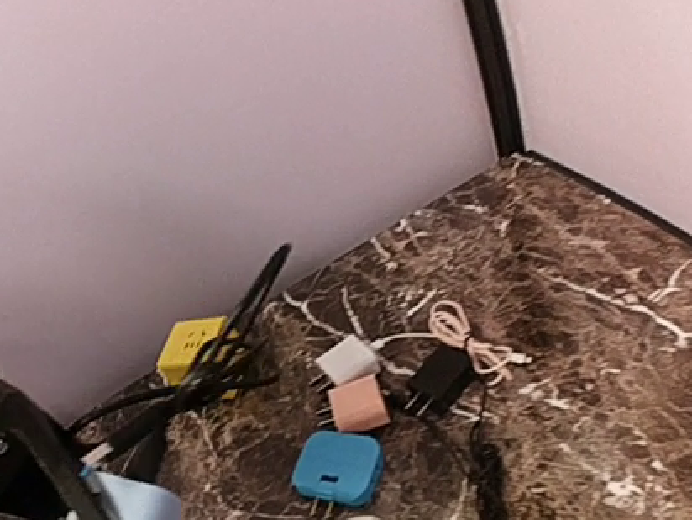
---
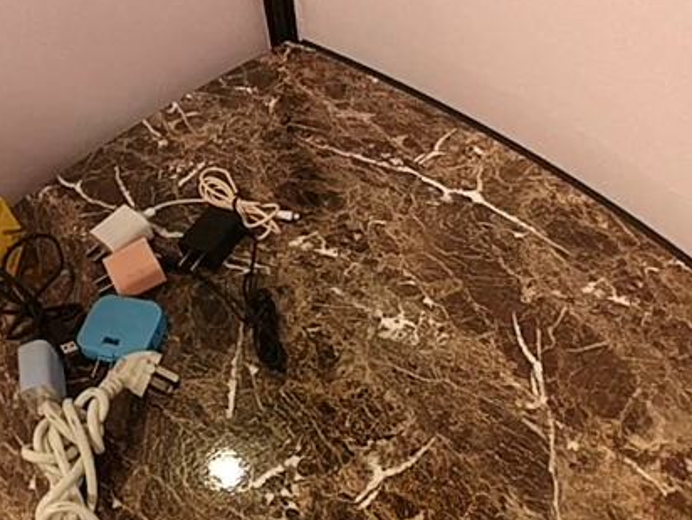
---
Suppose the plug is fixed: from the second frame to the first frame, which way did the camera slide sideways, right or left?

Left.

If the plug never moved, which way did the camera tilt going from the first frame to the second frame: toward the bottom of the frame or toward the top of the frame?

Toward the bottom of the frame.

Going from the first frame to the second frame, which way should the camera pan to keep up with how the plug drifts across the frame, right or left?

Left.

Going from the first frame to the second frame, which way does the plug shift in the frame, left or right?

Left.

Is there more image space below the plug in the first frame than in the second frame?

No.

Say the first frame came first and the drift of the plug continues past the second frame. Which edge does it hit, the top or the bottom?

The top.

